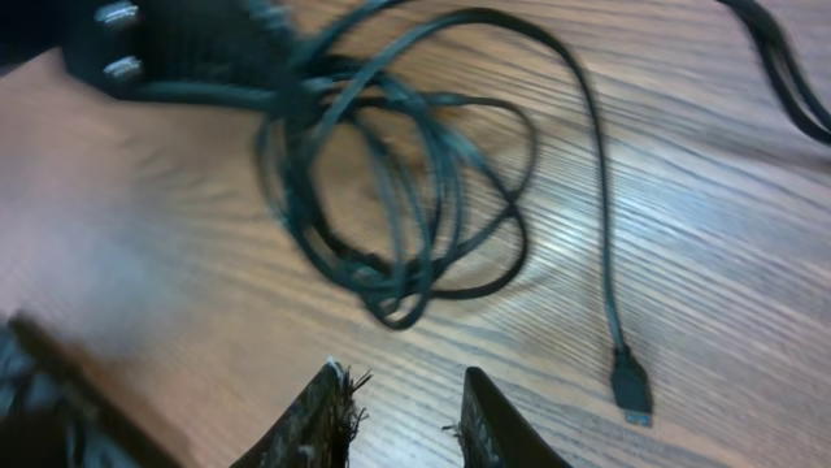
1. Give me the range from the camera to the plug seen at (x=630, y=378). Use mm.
approximately 215 millimeters
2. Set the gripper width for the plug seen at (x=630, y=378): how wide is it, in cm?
approximately 1.7 centimeters
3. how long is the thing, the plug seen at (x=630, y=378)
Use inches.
approximately 1.5 inches
